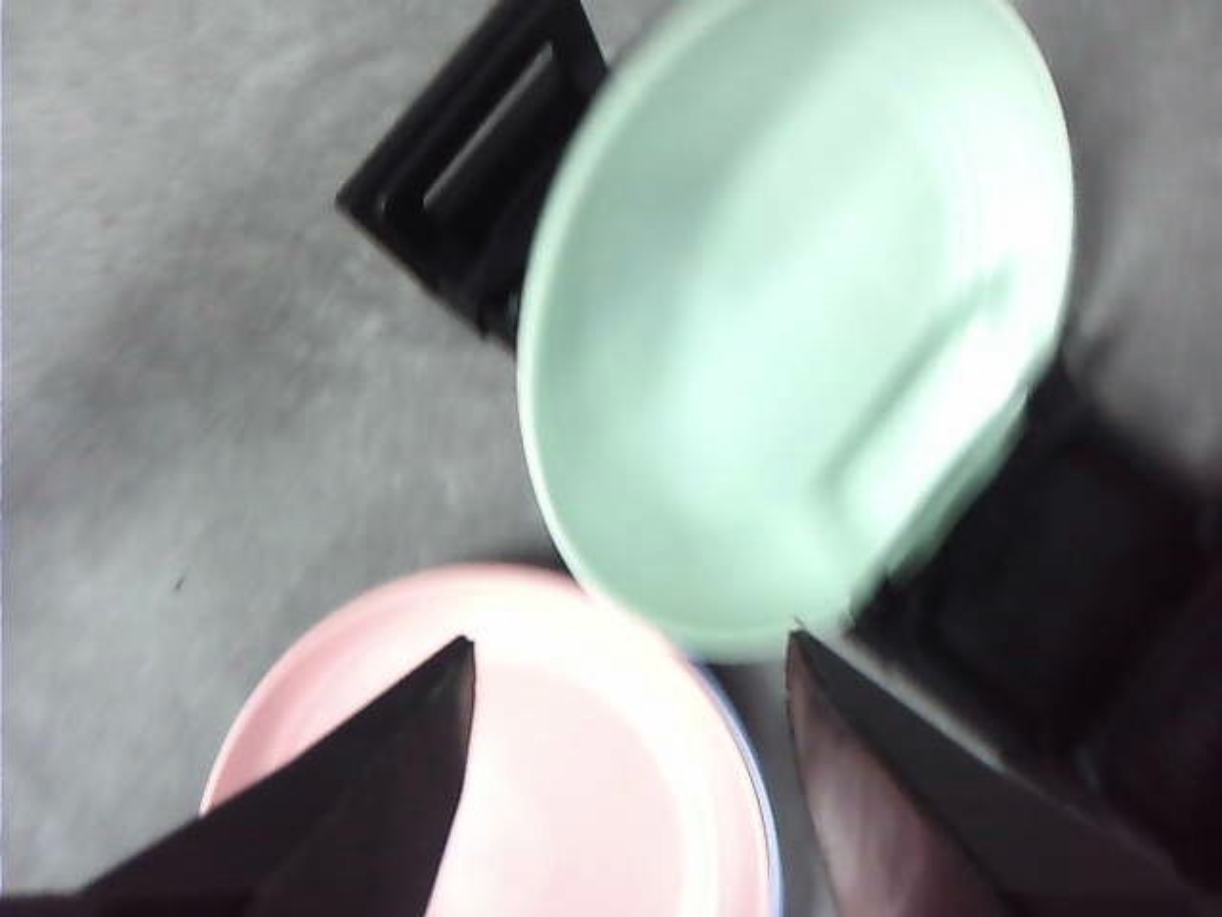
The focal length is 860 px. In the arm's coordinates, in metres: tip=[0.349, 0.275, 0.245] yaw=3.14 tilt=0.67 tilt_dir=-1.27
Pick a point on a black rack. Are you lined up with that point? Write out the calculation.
Black rack: pixel (468, 161)
Going straight down, the gripper lands at: (749, 680)
Gap right in the image ≈ -0.090 m
Gap up in the image ≈ 0.181 m
Image right, in the arm's axes = (cos(yaw), sin(yaw)) = (cos(3.14), sin(3.14)) = (-1.000, 0.002)
Image up, in the arm's axes = (-sin(yaw), cos(yaw)) = (-0.002, -1.000)
Move = gap right * image right + gap up * image up = -0.090 * (-1.000, 0.002) + 0.181 * (-0.002, -1.000) = (0.090, -0.181) m
Goal = tip + move = (0.349, 0.275) + (0.090, -0.181) = (0.439, 0.094) m
Distance to move = sqrt(0.090^2 + (-0.181)^2) = 0.202 m
Lined up (within 0.02 m)? 0.202 >= 0.02, so no
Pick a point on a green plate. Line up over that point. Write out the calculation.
Green plate: pixel (802, 325)
Going straight down, the gripper lands at: (749, 680)
Gap right in the image ≈ 0.026 m
Gap up in the image ≈ 0.107 m
Image right, in the arm's axes = (cos(yaw), sin(yaw)) = (cos(3.14), sin(3.14)) = (-1.000, 0.002)
Image up, in the arm's axes = (-sin(yaw), cos(yaw)) = (-0.002, -1.000)
Move = gap right * image right + gap up * image up = 0.026 * (-1.000, 0.002) + 0.107 * (-0.002, -1.000) = (-0.026, -0.107) m
Goal = tip + move = (0.349, 0.275) + (-0.026, -0.107) = (0.323, 0.168) m
Distance to move = sqrt((-0.026)^2 + (-0.107)^2) = 0.110 m
Already lined up (within 0.02 m)? 0.110 >= 0.02, so no
